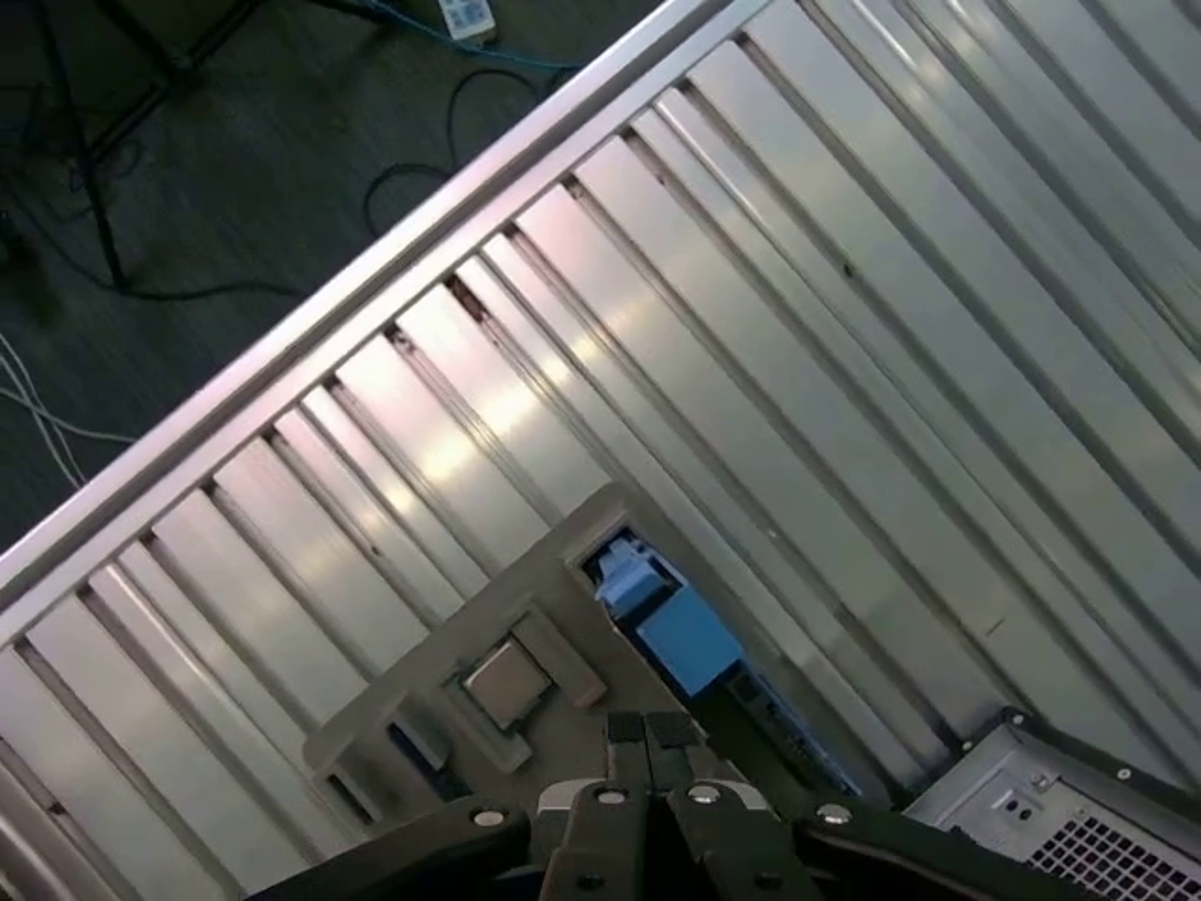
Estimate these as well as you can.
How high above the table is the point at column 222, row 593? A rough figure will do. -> 0 centimeters
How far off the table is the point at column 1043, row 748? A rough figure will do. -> 4 centimeters
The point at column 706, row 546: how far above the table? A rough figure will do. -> 0 centimeters
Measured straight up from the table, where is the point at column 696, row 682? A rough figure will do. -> 16 centimeters
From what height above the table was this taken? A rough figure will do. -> 38 centimeters
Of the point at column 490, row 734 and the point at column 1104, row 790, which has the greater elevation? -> the point at column 1104, row 790
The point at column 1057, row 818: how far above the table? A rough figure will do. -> 6 centimeters
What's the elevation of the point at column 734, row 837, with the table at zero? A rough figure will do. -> 28 centimeters
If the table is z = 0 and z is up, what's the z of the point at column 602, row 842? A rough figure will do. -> 28 centimeters
